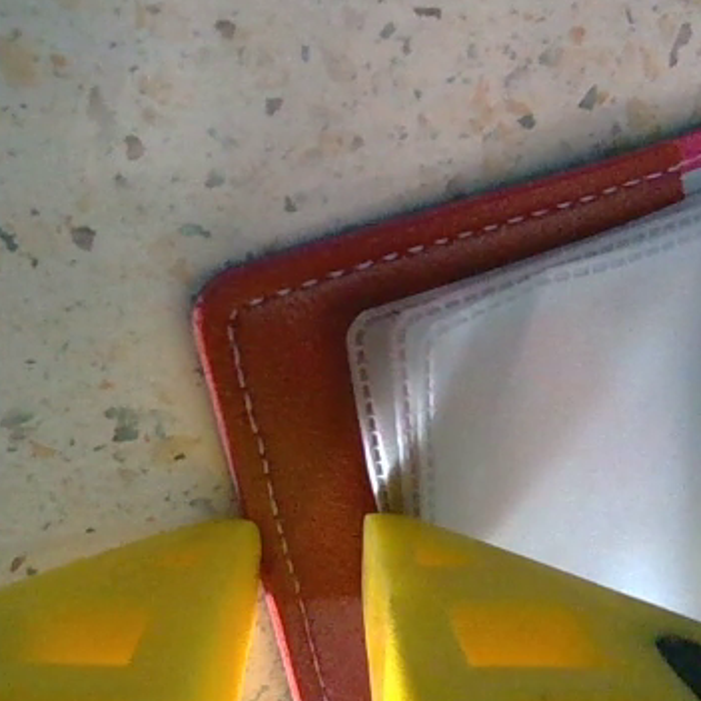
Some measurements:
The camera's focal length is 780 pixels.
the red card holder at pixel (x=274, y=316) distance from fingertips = 3.2 cm.
